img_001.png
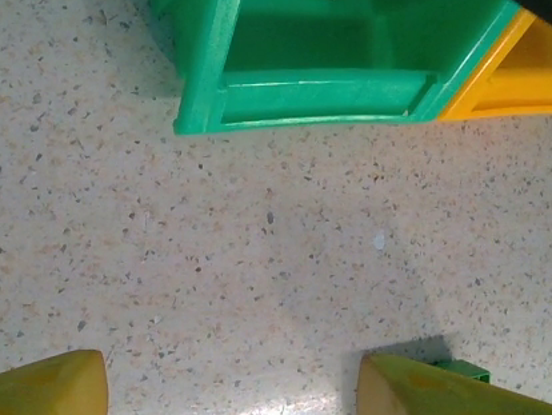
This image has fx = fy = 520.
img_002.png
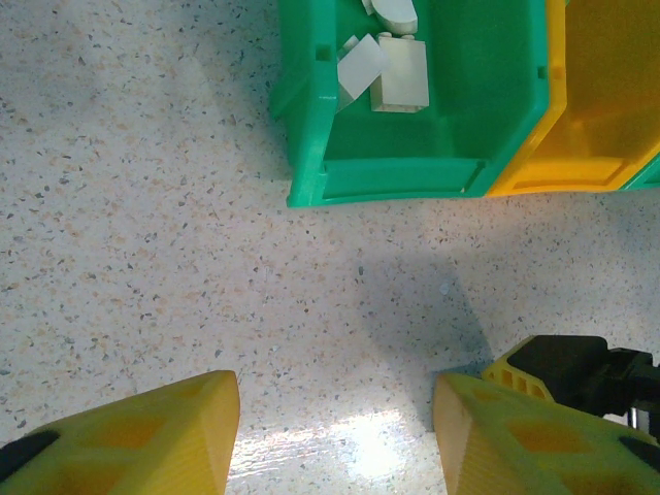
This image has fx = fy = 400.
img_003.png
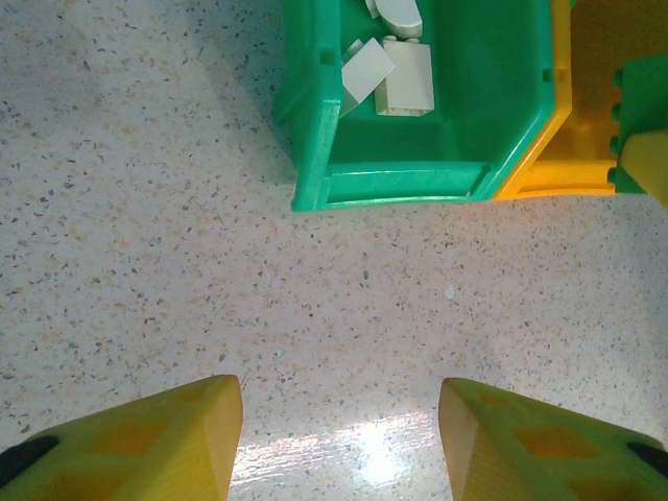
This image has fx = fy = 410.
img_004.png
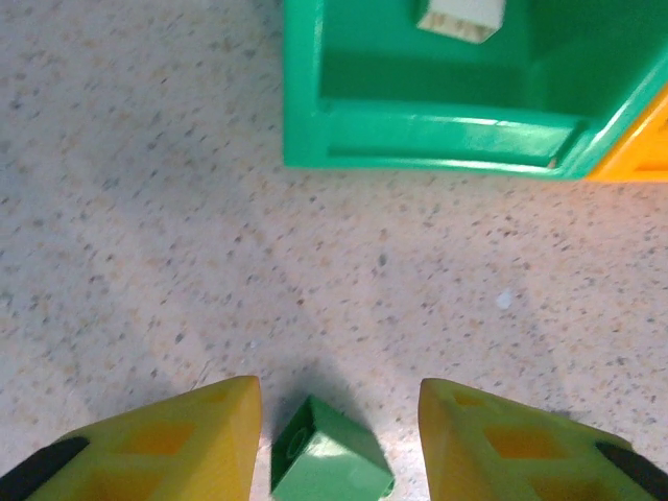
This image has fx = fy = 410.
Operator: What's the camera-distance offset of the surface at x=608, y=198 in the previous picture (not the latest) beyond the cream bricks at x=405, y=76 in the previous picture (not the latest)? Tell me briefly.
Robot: Roughly 91 mm farther from the camera.
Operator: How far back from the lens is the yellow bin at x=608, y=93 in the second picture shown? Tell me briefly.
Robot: Looks like 277 mm.
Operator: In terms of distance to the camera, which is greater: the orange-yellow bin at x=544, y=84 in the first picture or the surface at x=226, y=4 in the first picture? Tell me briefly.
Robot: The orange-yellow bin at x=544, y=84 in the first picture is more distant.
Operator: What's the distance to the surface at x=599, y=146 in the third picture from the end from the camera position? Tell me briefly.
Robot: That's 285 mm.
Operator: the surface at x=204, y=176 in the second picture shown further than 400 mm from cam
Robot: Nope.
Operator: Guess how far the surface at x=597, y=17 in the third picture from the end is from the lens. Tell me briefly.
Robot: I'd say 281 mm.
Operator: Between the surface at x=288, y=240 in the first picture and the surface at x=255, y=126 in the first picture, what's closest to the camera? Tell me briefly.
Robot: The surface at x=255, y=126 in the first picture.
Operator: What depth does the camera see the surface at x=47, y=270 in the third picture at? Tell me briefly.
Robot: Looks like 188 mm.
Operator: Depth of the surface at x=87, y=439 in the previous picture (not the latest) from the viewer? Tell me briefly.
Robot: The surface at x=87, y=439 in the previous picture (not the latest) sits about 63 mm away.
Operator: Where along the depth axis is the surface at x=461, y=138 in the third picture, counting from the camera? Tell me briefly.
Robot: It's 245 mm away.
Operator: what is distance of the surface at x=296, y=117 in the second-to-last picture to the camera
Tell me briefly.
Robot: The surface at x=296, y=117 in the second-to-last picture sits about 192 mm away.
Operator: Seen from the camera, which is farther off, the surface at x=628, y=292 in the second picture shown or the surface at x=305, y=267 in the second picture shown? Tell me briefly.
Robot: Farther: the surface at x=628, y=292 in the second picture shown
